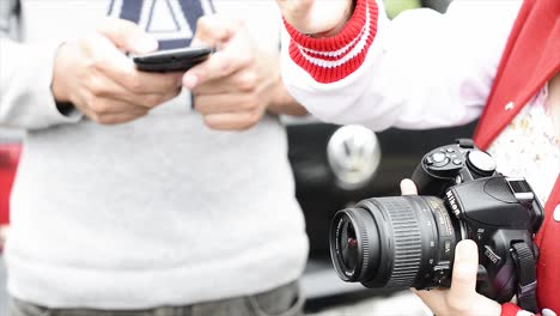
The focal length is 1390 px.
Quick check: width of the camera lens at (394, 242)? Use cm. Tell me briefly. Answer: My estimate is 6.4 cm.
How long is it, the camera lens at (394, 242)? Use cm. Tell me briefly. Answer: 9.1 cm.
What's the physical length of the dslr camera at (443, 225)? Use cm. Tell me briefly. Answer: Probably 15.1 cm.
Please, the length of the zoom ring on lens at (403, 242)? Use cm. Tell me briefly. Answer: Roughly 6.4 cm at its longest.
